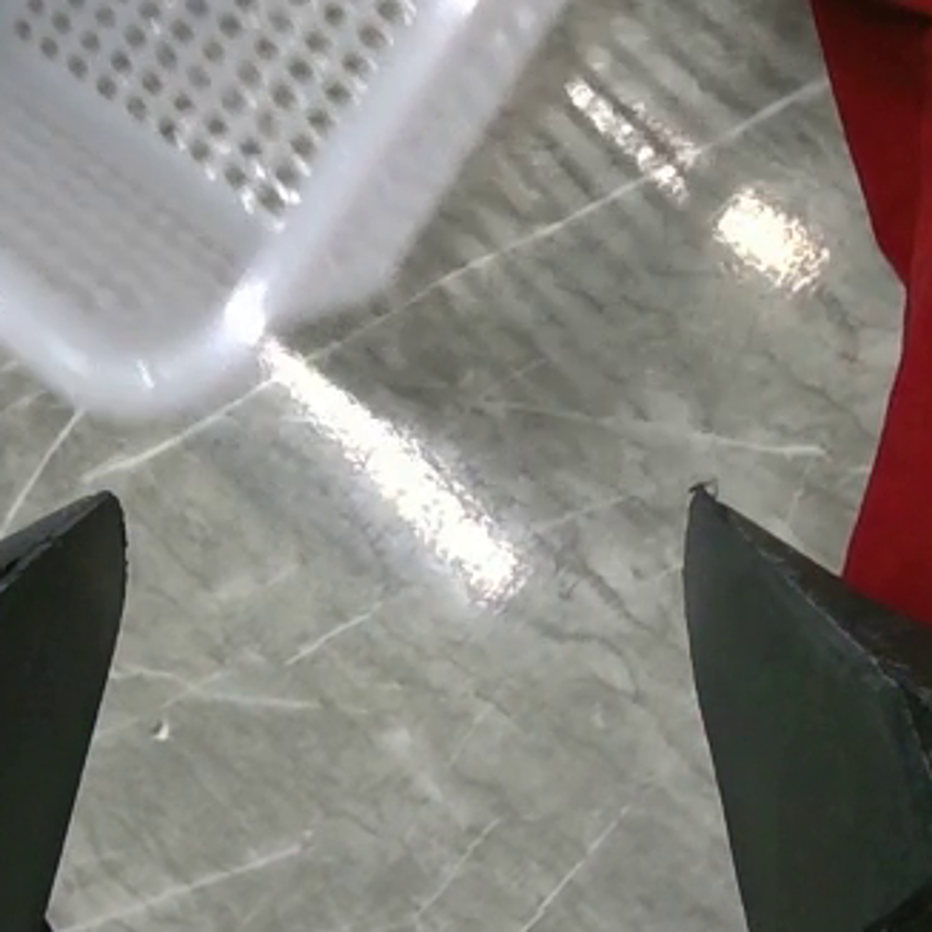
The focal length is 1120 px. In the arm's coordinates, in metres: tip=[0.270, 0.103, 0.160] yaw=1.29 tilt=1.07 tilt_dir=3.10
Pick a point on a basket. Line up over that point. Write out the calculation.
Basket: pixel (135, 15)
Spot straight below the gripper: (656, 541)
Gap right in the picture ~ -0.169 m
Gap up in the picture ~ 0.173 m
Picture right, in the arm's axes = (cos(yaw), sin(yaw)) = (cos(1.29), sin(1.29)) = (0.277, 0.961)
Picture up, in the arm's axes = (-sin(yaw), cos(yaw)) = (-0.961, 0.277)
Move = gap right * picture right + gap up * picture up = -0.169 * (0.277, 0.961) + 0.173 * (-0.961, 0.277) = (-0.213, -0.114) m
Goal = tip + move = (0.270, 0.103) + (-0.213, -0.114) = (0.057, -0.011) m
Length of the move = sqrt((-0.213)**2 + (-0.114)**2) = 0.242 m
Lined up to begin with (within 0.02 m)? 0.242 >= 0.02, so no
